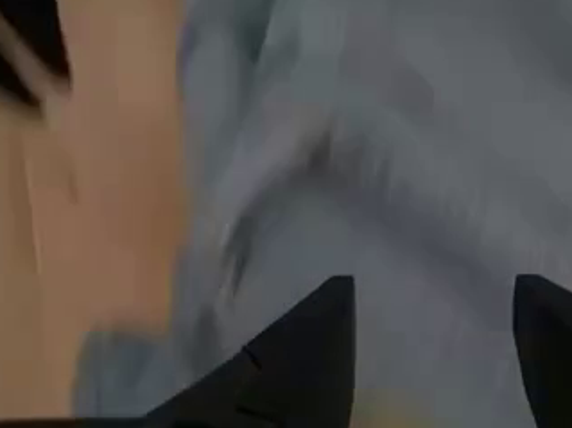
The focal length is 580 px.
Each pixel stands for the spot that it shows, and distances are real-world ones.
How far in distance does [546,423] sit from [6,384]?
18.40 inches

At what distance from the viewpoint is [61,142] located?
0.527 m

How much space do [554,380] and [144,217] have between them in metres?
0.426

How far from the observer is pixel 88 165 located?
0.511 m

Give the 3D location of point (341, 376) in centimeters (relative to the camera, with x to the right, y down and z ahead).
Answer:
(0.8, 2.4, 8.5)

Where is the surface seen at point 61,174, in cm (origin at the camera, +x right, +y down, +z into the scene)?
(-18.3, -3.3, 51.6)

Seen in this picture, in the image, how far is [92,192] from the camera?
1.645ft

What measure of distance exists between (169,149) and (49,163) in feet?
0.356

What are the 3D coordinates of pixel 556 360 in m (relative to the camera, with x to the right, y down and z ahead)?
(0.040, 0.022, 0.081)

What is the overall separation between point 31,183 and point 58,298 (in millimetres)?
106

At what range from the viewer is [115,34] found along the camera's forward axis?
0.546 meters

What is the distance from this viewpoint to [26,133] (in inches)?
21.29

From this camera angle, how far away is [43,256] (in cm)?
49.7

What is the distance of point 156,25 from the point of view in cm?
53.5

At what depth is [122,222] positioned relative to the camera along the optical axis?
1.588ft

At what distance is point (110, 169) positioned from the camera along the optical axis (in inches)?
19.82
